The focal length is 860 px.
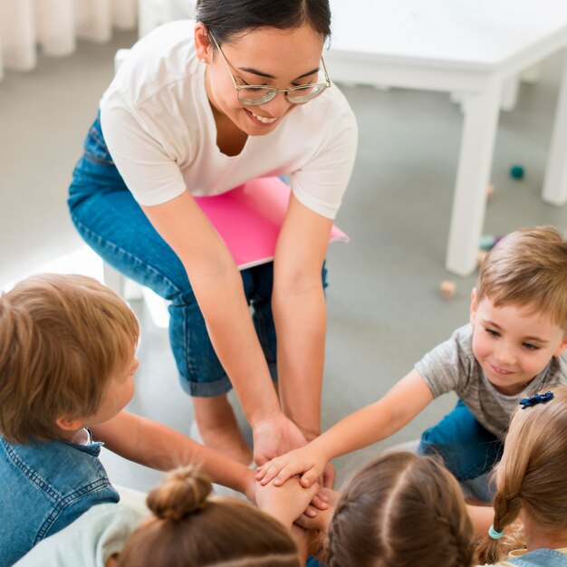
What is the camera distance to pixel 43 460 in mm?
954

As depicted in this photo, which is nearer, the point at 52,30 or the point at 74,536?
the point at 74,536

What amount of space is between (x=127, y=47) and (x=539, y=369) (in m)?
2.03

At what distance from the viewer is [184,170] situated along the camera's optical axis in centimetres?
137

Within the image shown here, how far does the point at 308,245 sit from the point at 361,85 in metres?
1.59

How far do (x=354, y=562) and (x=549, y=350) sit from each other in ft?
1.70

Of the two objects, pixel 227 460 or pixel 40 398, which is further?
pixel 227 460

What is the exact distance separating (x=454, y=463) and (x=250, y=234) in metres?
0.49

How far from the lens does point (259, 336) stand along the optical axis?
4.73 ft

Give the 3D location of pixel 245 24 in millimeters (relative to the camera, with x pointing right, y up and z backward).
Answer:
(-48, 325, -1074)

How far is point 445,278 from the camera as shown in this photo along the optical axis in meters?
1.96

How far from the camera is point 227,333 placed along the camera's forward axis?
1242 millimetres

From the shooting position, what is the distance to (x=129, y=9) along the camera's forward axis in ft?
9.33

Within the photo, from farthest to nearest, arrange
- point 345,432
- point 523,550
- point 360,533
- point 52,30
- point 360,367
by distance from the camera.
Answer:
point 52,30, point 360,367, point 345,432, point 523,550, point 360,533

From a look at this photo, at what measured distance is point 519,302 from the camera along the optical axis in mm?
1191

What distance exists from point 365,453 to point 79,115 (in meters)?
1.42

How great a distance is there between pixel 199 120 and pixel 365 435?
1.72 ft

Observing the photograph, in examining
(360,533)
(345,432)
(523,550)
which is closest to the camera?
(360,533)

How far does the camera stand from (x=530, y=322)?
1.20 metres

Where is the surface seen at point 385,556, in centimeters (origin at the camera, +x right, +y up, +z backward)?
(10, -26, -83)

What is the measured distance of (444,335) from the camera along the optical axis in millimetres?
1777

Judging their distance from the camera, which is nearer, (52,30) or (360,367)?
(360,367)

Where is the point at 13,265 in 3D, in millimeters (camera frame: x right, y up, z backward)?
(-590, 39, -1873)
